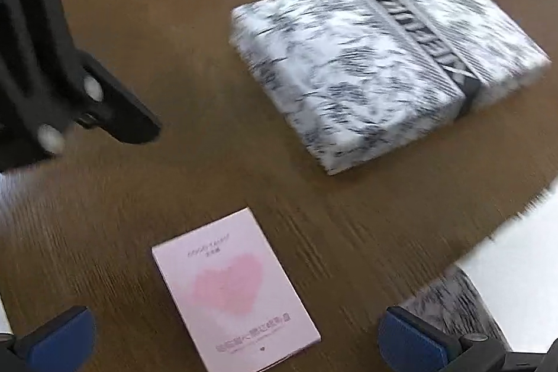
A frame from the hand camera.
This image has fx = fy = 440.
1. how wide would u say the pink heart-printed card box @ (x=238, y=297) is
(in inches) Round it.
3 in.
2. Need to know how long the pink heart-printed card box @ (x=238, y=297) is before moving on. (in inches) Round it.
4 in.
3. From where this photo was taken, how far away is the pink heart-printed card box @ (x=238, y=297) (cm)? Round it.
26 cm.
